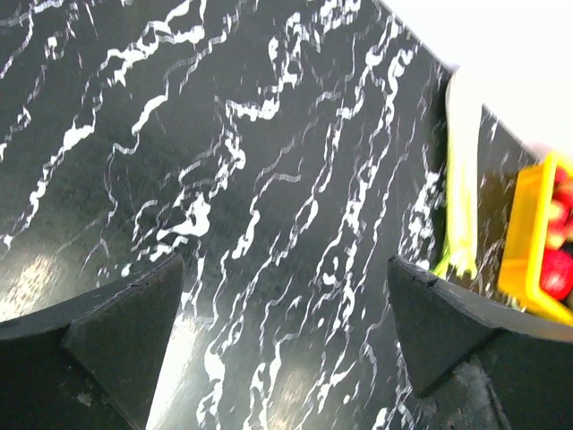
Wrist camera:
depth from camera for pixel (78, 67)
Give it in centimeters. 30.6 cm from the camera.
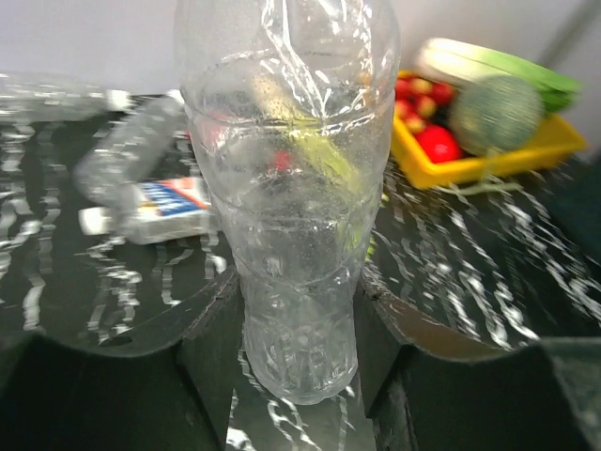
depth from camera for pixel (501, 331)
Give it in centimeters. 47.0 cm from the camera.
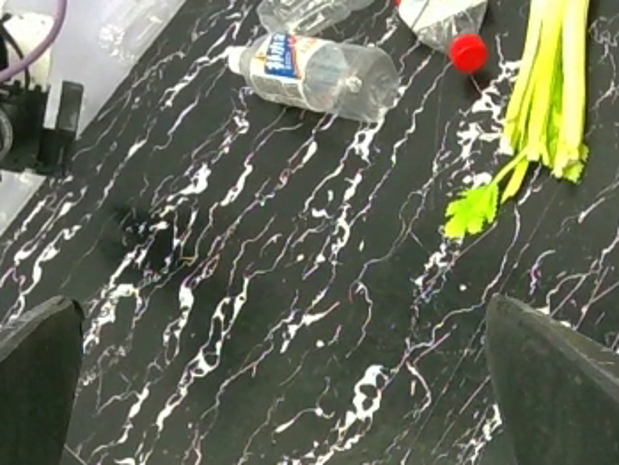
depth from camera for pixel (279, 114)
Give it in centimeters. 74.8 cm from the camera.
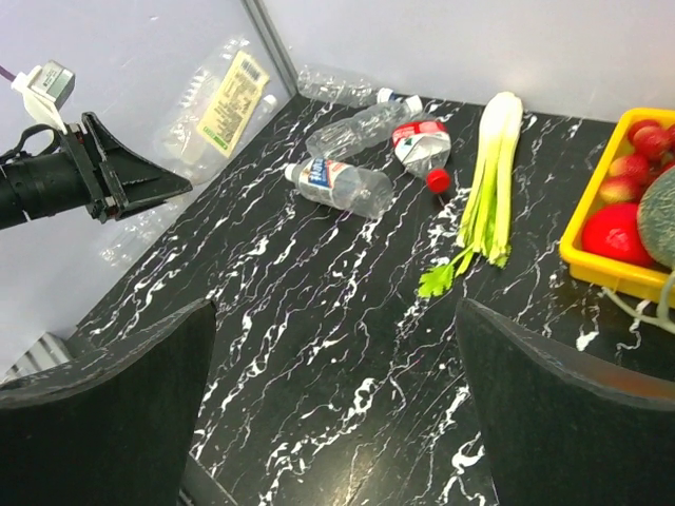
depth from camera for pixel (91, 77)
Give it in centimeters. 67.0 cm from the camera.
